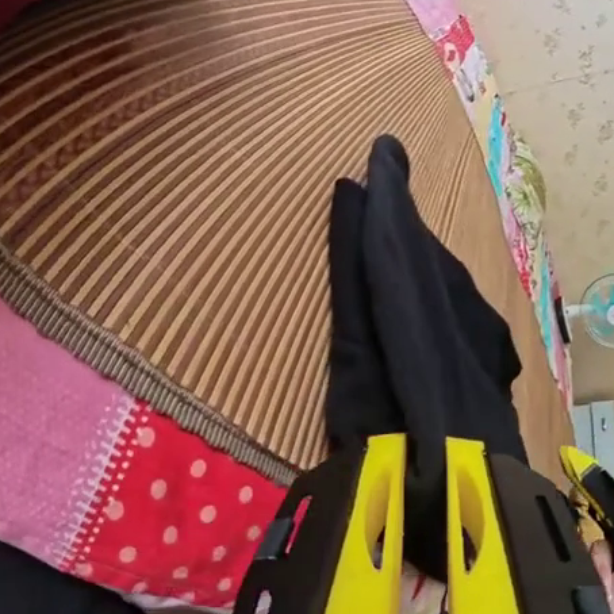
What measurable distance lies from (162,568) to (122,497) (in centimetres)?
4.8

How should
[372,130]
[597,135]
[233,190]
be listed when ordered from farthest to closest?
[597,135]
[372,130]
[233,190]

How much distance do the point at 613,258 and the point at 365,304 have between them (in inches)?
108.26

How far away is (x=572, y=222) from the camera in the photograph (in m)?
2.16

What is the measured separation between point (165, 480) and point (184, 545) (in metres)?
0.04

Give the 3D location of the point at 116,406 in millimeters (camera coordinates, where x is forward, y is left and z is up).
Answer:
(179, 95, -40)

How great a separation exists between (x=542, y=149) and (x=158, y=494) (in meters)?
2.53

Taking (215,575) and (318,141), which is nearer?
(215,575)

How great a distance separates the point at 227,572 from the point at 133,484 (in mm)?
80

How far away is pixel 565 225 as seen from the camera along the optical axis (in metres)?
2.19

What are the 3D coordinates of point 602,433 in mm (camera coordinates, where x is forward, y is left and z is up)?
(2714, -2756, -1030)

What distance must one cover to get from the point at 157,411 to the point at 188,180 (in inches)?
5.61

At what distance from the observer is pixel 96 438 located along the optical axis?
16.8 cm

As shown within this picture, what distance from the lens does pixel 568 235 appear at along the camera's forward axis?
222.6cm

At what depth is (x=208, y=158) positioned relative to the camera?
26.8 cm

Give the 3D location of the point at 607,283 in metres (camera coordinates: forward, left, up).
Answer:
(2.004, -1.868, 0.304)

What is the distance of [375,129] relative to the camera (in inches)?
19.36

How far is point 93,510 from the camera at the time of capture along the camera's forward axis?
15.8cm

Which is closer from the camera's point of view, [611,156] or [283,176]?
[283,176]

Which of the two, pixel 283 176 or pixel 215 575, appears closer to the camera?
pixel 215 575

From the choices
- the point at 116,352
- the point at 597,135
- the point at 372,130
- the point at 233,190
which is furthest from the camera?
the point at 597,135

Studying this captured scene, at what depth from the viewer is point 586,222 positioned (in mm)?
2115

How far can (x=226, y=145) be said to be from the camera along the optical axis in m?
0.28
